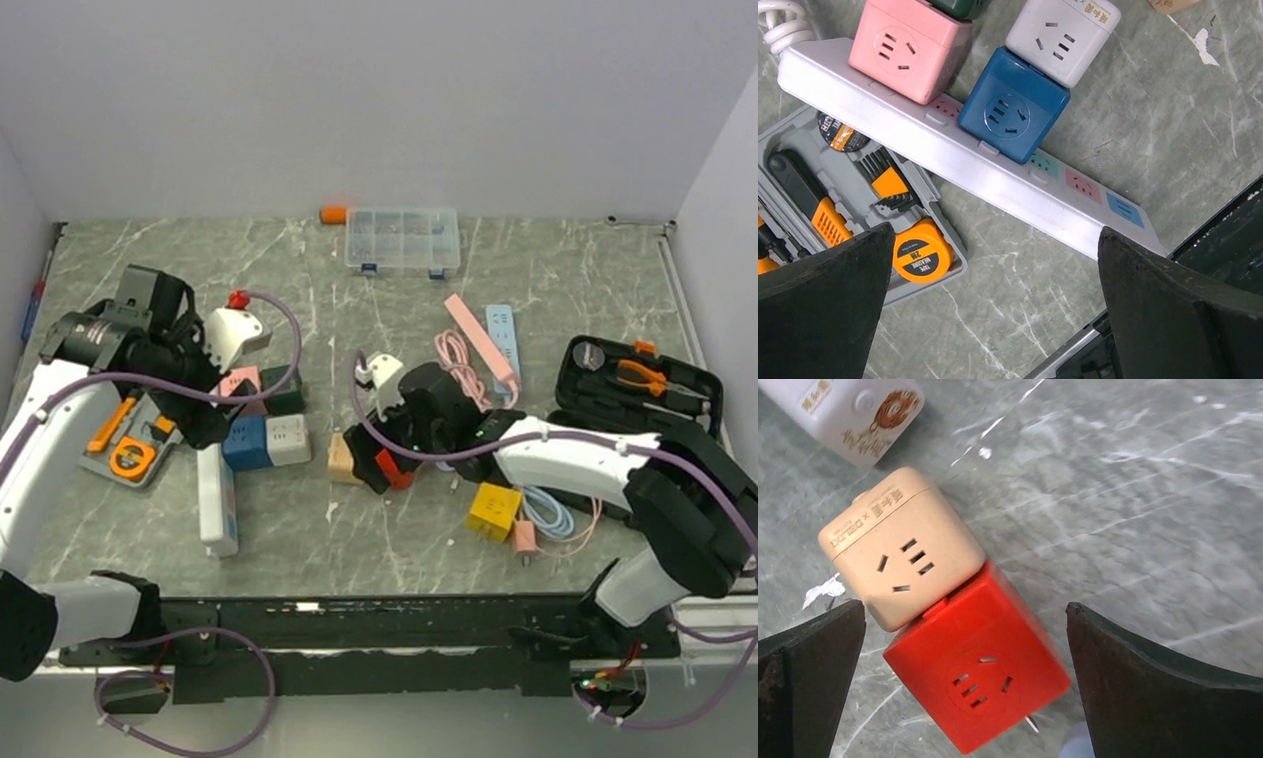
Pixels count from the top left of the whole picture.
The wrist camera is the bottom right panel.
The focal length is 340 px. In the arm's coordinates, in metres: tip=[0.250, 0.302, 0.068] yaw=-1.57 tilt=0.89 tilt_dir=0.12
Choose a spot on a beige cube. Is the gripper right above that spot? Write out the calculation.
Beige cube: at (900, 545)
Spot straight below the gripper: (964, 610)
Gap right in the picture ≈ -0.028 m
Gap up in the picture ≈ 0.028 m
Picture right, in the arm's axes = (cos(yaw), sin(yaw)) = (cos(-1.57), sin(-1.57)) = (0.001, -1.000)
Picture up, in the arm's axes = (-sin(yaw), cos(yaw)) = (1.000, 0.001)
Move = gap right × picture right + gap up × picture up = -0.028 × (0.001, -1.000) + 0.028 × (1.000, 0.001) = (0.028, 0.028) m
New position = tip + move = (0.250, 0.302) + (0.028, 0.028) = (0.278, 0.330) m
Distance to move = √(0.028² + 0.028²) = 0.040 m
Lined up (within 0.02 m)? 0.040 ≥ 0.02, so no
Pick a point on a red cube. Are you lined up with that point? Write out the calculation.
Red cube: at (977, 671)
Spot straight below the gripper: (964, 610)
Gap right in the picture ≈ 0.007 m
Gap up in the picture ≈ -0.026 m
Picture right, in the arm's axes = (cos(yaw), sin(yaw)) = (cos(-1.57), sin(-1.57)) = (0.001, -1.000)
Picture up, in the arm's axes = (-sin(yaw), cos(yaw)) = (1.000, 0.001)
Move = gap right × picture right + gap up × picture up = 0.007 × (0.001, -1.000) + (-0.026) × (1.000, 0.001) = (-0.026, -0.007) m
New position = tip + move = (0.250, 0.302) + (-0.026, -0.007) = (0.224, 0.295) m
Distance to move = √((-0.026)² + (-0.007)²) = 0.027 m
Lined up (within 0.02 m)? 0.027 ≥ 0.02, so no
